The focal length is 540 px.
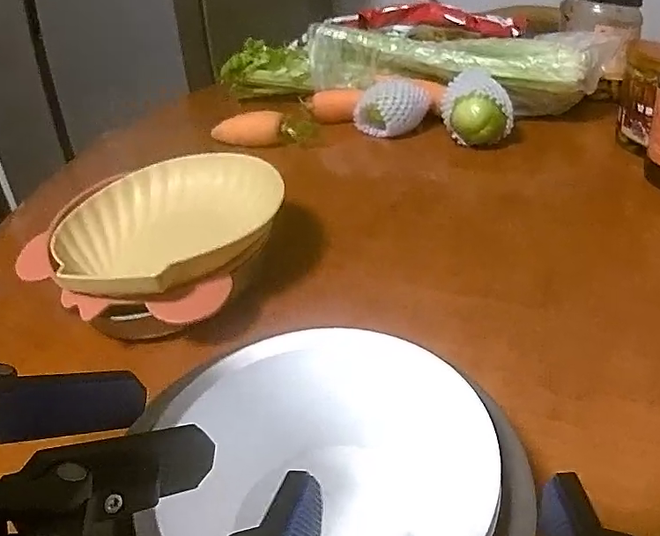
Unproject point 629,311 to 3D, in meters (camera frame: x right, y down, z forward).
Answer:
(0.161, 0.020, 0.262)

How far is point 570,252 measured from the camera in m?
0.312

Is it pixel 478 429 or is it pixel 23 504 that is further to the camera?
pixel 478 429

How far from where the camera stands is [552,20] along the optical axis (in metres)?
1.192

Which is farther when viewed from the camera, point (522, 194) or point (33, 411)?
point (522, 194)

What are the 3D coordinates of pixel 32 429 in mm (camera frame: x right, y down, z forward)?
(-89, 42, 138)

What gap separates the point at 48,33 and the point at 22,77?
0.202 m

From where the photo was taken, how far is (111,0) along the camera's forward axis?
97.2 cm

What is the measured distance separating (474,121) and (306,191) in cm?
14.6

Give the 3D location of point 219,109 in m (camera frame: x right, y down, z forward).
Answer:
(-0.136, -0.190, 0.626)

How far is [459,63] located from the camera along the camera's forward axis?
18.45 inches

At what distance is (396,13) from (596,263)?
15.16 inches

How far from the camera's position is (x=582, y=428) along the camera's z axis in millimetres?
208

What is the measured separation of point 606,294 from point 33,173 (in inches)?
63.36

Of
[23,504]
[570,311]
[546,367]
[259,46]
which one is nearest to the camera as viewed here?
[23,504]

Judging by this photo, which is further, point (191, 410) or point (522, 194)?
point (522, 194)

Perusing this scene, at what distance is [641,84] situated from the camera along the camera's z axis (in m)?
0.388

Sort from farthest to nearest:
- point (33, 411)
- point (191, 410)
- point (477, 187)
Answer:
point (477, 187)
point (191, 410)
point (33, 411)

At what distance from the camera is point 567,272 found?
296 mm

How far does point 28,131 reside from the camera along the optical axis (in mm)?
1347

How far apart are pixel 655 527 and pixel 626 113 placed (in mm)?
379

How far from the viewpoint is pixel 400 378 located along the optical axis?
0.582ft

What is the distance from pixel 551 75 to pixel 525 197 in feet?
0.520
